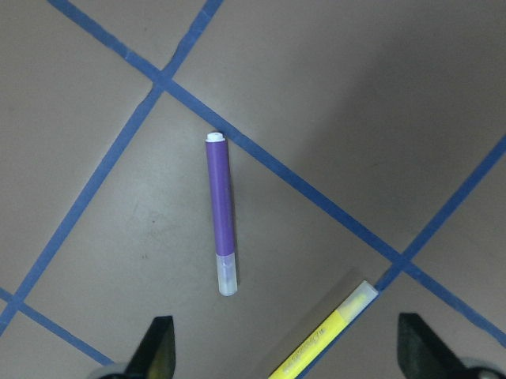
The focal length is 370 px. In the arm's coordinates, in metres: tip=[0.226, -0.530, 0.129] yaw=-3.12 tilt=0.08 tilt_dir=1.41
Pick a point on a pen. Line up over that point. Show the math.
Pen: pixel (220, 213)
Going straight down, the gripper lands at: (273, 226)
Gap right in the picture: about -0.043 m
Gap up in the picture: about 0.015 m
Picture right, in the arm's axes = (cos(yaw), sin(yaw)) = (cos(-3.12), sin(-3.12)) = (-1.000, -0.022)
Picture up, in the arm's axes = (-sin(yaw), cos(yaw)) = (0.022, -1.000)
Move = gap right * picture right + gap up * picture up = -0.043 * (-1.000, -0.022) + 0.015 * (0.022, -1.000) = (0.043, -0.014) m
New position = tip + move = (0.226, -0.530) + (0.043, -0.014) = (0.269, -0.544) m
Length of the move = sqrt(0.043^2 + (-0.014)^2) = 0.045 m
Lined up before moving (within 0.02 m)? 0.045 >= 0.02, so no
